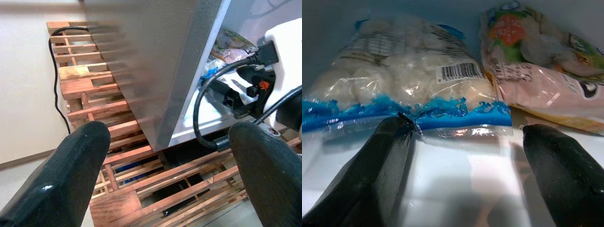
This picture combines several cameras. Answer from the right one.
> Length of the straight line joining the pink printed bag at pixel column 542, row 76 and pixel column 586, row 50? A rough figure will do. Answer in a sentence.
The distance from the pink printed bag at pixel column 542, row 76 to pixel column 586, row 50 is 94 mm.
> Please tell me whether pixel column 541, row 45 or pixel column 426, row 189 is farther from the camera. Answer in a sentence.
From the camera's viewpoint, the farther of pixel column 541, row 45 and pixel column 426, row 189 is pixel column 541, row 45.
> What's the distance to the pink printed bag at pixel column 542, row 76 from the camera position? A rough figure will do. Answer in a sentence.
From the lens, the pink printed bag at pixel column 542, row 76 is about 110 mm away.
